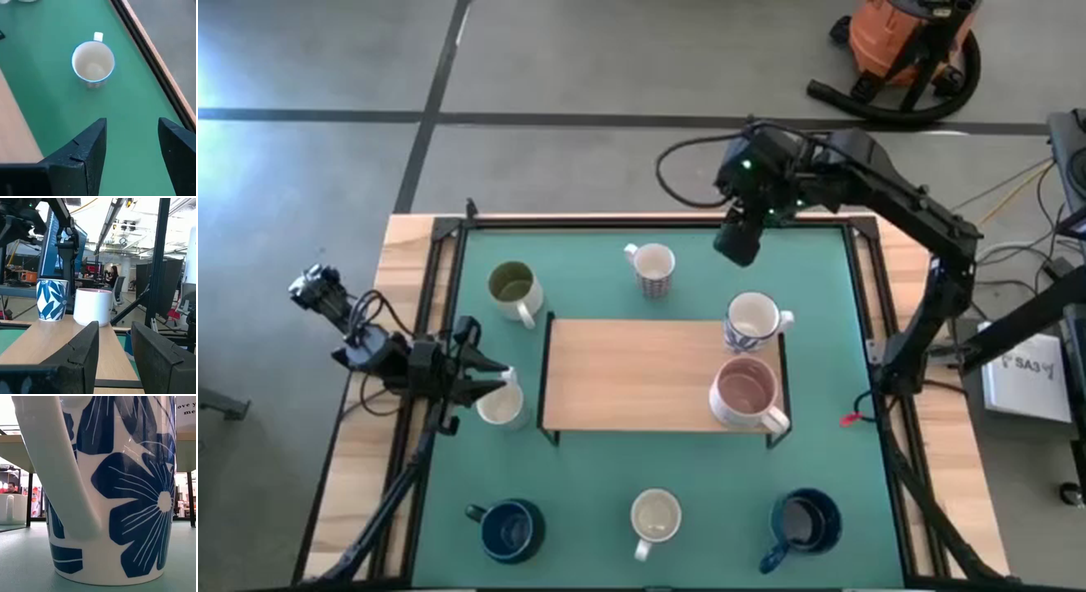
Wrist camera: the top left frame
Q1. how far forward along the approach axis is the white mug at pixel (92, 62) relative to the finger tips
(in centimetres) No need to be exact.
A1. 34 cm

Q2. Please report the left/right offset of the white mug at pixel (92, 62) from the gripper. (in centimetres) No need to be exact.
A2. 8 cm left

